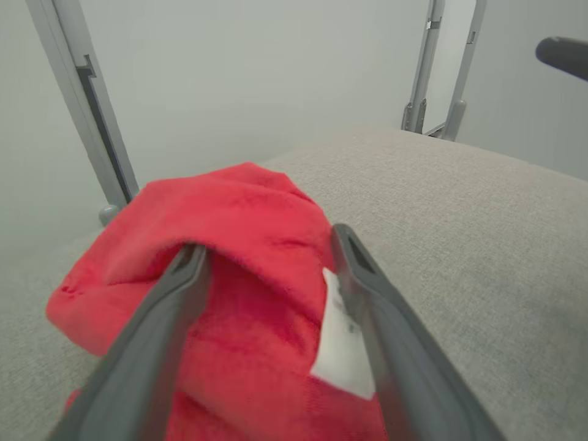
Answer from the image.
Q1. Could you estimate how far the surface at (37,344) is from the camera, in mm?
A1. 182mm

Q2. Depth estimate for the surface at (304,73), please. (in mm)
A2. 720mm

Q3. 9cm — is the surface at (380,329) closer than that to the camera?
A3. Yes

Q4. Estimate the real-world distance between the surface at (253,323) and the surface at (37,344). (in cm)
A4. 18.2cm

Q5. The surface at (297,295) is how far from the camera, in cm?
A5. 9.1cm

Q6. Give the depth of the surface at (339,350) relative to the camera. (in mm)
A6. 87mm

